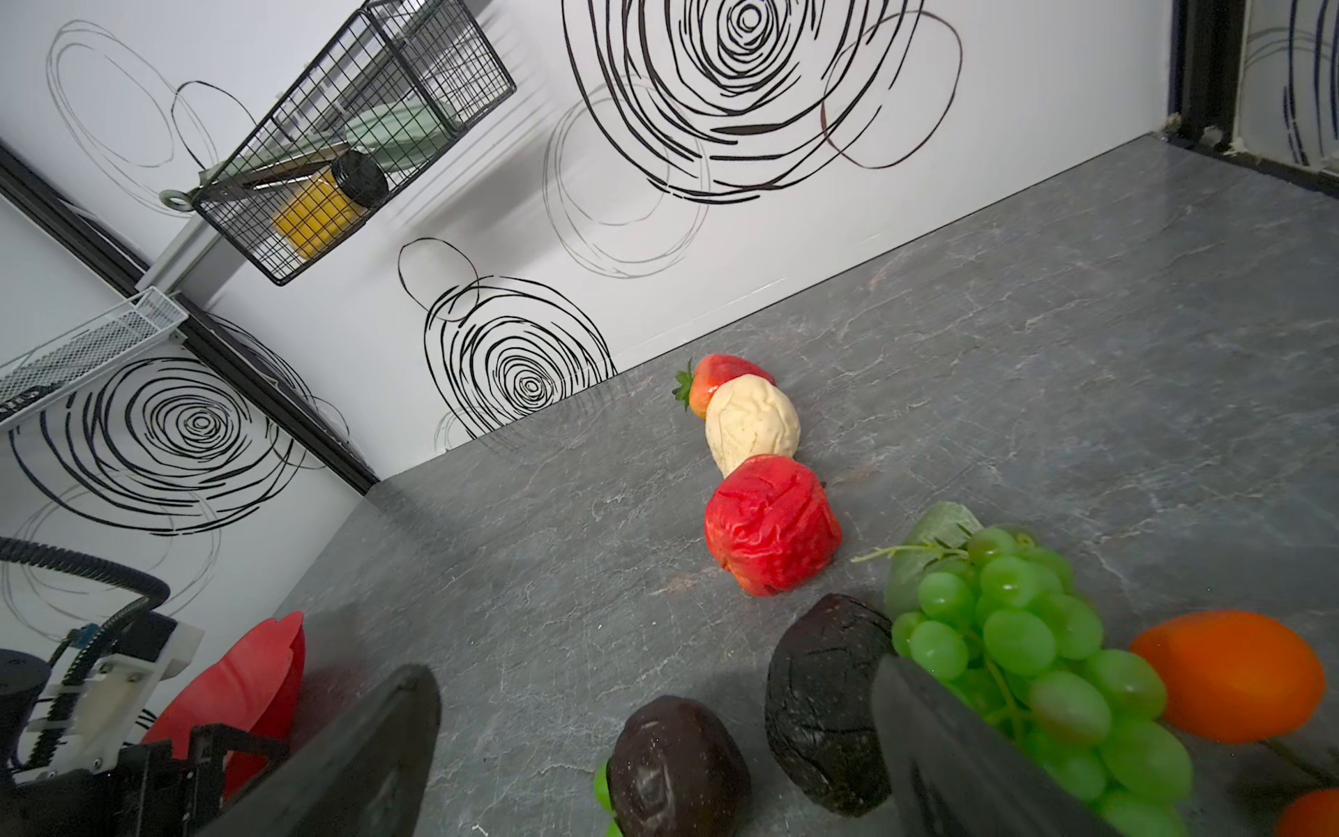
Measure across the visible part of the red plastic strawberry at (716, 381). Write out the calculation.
Actual size ≈ 7.2 cm
Endpoints: (679, 400), (753, 363)
Apparent size = √((753 − 679)² + (400 − 363)²) = 83 px
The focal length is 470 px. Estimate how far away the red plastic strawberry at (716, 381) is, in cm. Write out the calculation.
Distance from the camera = focal length × actual size / apparent size = 470 × 7.2 / 83 = 40.8 cm
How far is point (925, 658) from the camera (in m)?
0.168
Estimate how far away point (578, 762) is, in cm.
27.1
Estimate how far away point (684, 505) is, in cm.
37.9
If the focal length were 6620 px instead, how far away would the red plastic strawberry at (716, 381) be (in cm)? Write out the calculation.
Distance from the camera = focal length × actual size / apparent size = 6620 × 7.2 / 83 = 574.3 cm
